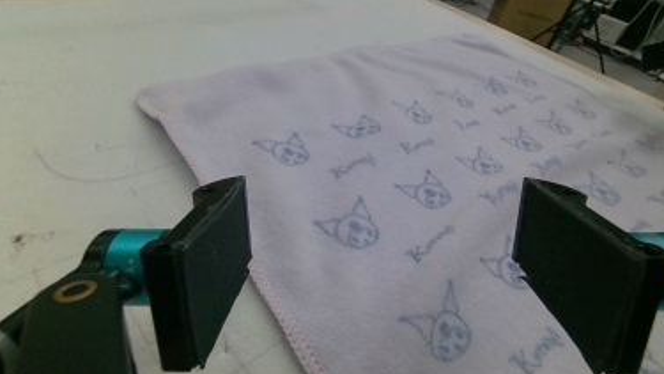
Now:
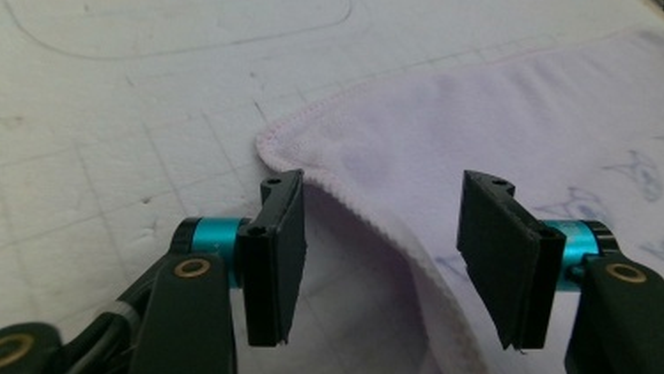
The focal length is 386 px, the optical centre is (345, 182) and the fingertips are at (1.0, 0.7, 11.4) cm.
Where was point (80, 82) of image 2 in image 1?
[96, 199]
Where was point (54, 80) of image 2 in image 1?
[75, 201]
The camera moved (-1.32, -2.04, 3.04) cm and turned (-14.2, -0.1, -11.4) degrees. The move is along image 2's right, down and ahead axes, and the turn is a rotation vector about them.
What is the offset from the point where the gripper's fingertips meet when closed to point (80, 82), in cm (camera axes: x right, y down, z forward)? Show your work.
Same point in image 1: (96, 199)
Lens distortion: small
Corrected for the turn = (96, 199) rotated by (14.2, 0.1, 11.4) degrees = (99, 51)
Disparity in y = 51 - 82 = -31 px
Pixels from centre = 51 - 182 = -131 px
Depth = (focal length * move down - pixels from centre * move ahead) / disparity = (386 * (-2.04) - (-131) * 3.04) / (-31) = (-787.44 - (-398.24)) / (-31) = -389.2 / (-31) = 12.6 cm
Right of the camera = (x - centre x) * depth / focal length = (80 - 345) * 12.6 / 386 = -8.7 cm
Down from the camera = (y - centre y) * depth / focal length = (82 - 182) * 12.6 / 386 = -3.3 cm
Offset = (right, down, depth) - fingertips = (-8.7, -3.3, 12.6) - (1.0, 0.7, 11.4) = (-9.7, -4.0, 1.2) cm
Between the fingers? no
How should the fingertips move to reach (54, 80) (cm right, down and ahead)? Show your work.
Same point in image 1: (75, 201)
Lens distortion: small
Corrected for the turn = (75, 201) rotated by (14.2, 0.1, 11.4) degrees = (77, 49)
Disparity in y = 49 - 80 = -31 px
Pixels from centre = 49 - 182 = -133 px
Depth = (focal length * move down - pixels from centre * move ahead) / disparity = (386 * (-2.04) - (-133) * 3.04) / (-31) = (-787.44 - (-404.32)) / (-31) = -383.12 / (-31) = 12.4 cm
Right of the camera ≈ -9.5 cm
Down from the camera ≈ -3.3 cm
Offset = (right, down, depth) - fingertips = (-9.5, -3.3, 12.4) - (1.0, 0.7, 11.4) = (-10.5, -4.0, 1.0) cm
Between the fingers? no
